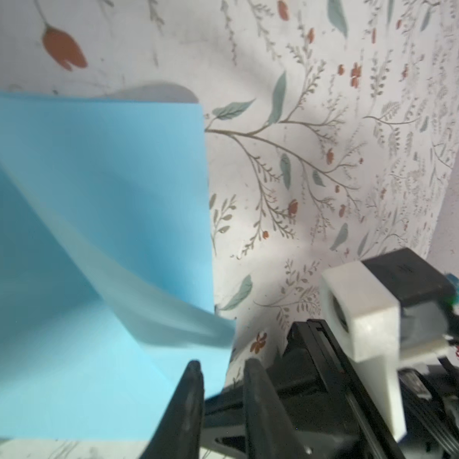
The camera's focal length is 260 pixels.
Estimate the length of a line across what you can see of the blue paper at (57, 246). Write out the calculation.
True size ≈ 12.7 cm
Endpoints: (35, 96), (86, 438)
Size in the image = √((86 − 35)² + (438 − 96)²) = 346 px
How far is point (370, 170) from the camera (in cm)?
25.1
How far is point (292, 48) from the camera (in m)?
0.14
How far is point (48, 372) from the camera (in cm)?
9.6
